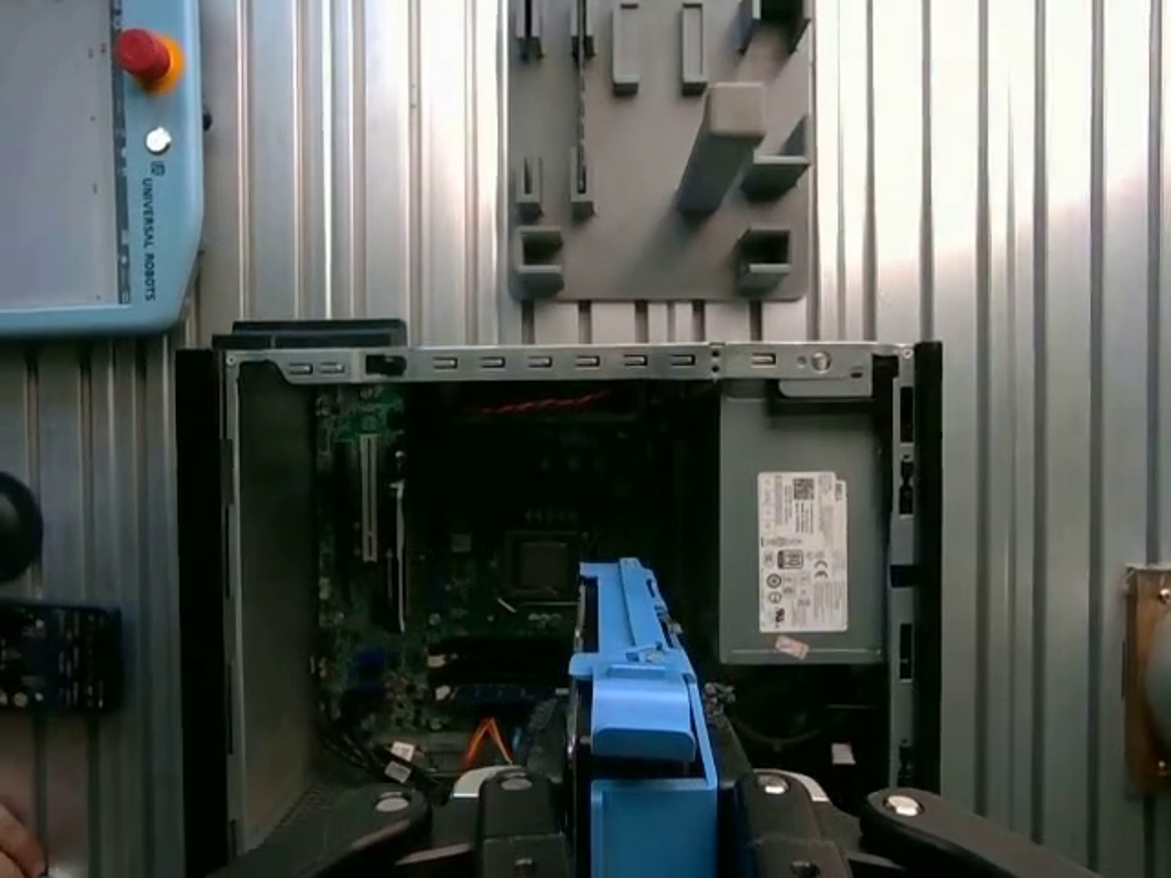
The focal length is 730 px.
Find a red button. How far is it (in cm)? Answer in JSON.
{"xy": [143, 55], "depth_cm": 44.7}
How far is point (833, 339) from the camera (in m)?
0.504
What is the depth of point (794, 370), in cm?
33.5
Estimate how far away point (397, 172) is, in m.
0.507
